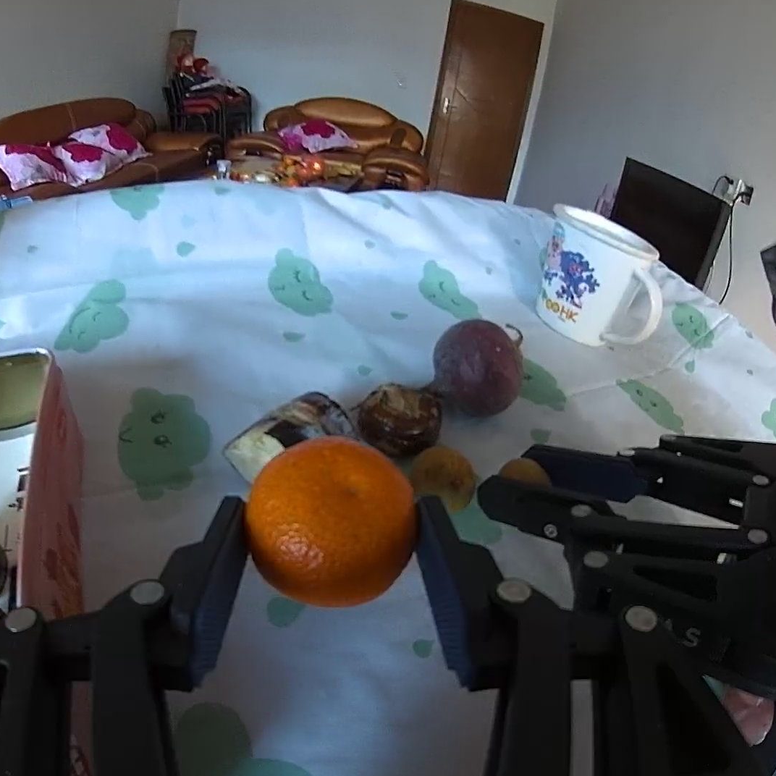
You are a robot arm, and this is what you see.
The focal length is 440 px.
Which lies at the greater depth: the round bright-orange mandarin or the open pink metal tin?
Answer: the open pink metal tin
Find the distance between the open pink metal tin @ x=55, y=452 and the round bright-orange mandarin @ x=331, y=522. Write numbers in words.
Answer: four inches
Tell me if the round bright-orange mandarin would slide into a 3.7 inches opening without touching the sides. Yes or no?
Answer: yes
